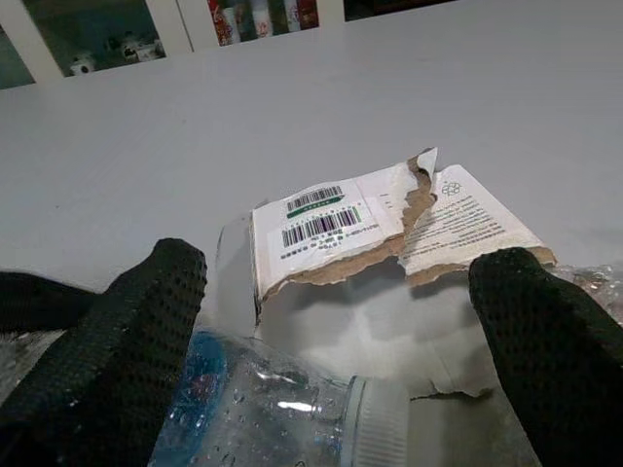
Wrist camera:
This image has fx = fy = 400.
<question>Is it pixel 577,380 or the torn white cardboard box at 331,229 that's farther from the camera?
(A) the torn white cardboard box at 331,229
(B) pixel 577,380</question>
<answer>A</answer>
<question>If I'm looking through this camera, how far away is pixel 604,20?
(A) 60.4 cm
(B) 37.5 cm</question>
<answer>B</answer>
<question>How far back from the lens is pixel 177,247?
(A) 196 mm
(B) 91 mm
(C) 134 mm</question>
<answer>B</answer>
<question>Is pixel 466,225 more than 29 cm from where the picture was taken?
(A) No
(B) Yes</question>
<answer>A</answer>
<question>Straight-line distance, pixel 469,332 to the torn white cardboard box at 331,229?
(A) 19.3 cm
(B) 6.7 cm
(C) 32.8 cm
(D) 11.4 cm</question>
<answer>B</answer>
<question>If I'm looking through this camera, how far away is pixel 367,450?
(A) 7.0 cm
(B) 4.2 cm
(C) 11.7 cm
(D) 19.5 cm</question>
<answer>C</answer>
